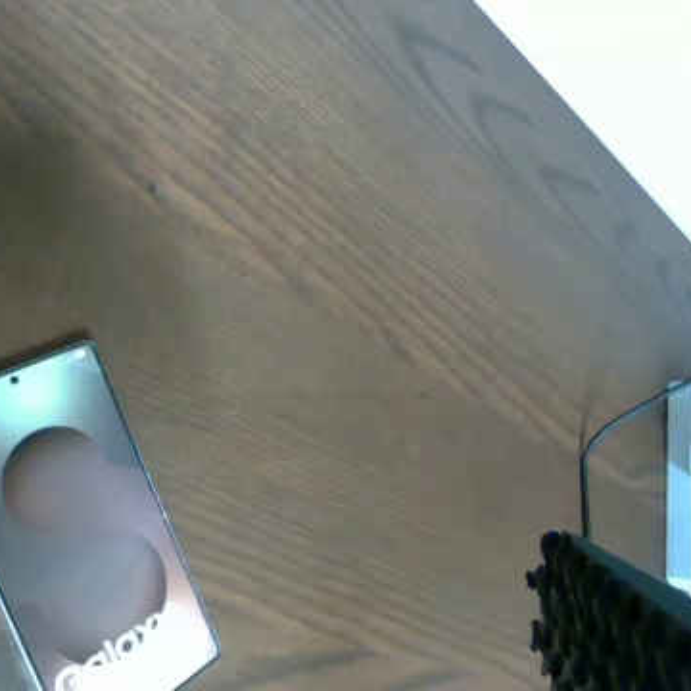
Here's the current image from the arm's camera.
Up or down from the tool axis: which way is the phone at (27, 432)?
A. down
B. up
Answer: A. down
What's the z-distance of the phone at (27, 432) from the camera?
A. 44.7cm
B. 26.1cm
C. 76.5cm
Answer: B. 26.1cm
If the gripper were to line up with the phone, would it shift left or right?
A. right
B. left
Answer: B. left
